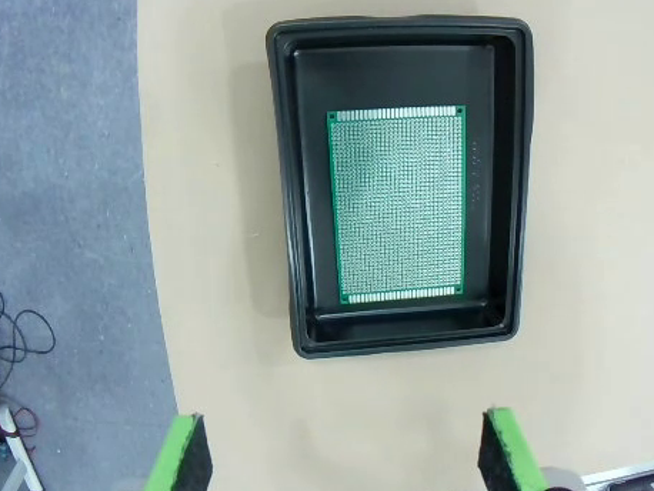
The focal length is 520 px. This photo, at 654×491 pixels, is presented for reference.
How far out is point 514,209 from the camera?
0.905ft

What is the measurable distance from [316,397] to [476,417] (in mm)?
123

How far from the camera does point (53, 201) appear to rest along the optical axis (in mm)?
1174

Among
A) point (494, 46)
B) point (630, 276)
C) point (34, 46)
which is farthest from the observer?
point (34, 46)

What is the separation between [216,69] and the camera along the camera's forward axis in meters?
0.27

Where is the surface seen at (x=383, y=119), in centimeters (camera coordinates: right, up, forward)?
(3.1, 7.1, 28.3)

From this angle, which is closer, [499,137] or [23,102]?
[499,137]

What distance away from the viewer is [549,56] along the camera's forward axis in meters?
0.27

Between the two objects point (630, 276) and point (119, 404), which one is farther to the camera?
point (119, 404)

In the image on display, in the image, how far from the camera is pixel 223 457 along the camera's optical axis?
367mm

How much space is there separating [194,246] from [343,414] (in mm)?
159

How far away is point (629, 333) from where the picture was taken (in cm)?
34.1

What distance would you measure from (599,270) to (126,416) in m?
1.43

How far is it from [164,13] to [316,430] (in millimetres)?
296

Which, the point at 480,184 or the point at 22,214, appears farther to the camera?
the point at 22,214

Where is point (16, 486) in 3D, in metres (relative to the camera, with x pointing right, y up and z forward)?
(-1.072, -0.807, 1.392)

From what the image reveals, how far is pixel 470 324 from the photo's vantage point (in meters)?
0.31

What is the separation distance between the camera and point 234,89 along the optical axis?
0.28 meters

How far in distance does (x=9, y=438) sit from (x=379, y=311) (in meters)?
1.70

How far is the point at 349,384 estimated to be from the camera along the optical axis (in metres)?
0.35

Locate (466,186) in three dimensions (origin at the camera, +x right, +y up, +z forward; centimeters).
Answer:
(8.3, 3.6, 29.7)

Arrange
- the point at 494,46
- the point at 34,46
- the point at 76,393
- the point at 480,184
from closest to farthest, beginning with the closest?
the point at 494,46, the point at 480,184, the point at 34,46, the point at 76,393

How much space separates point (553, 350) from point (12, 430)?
1720mm
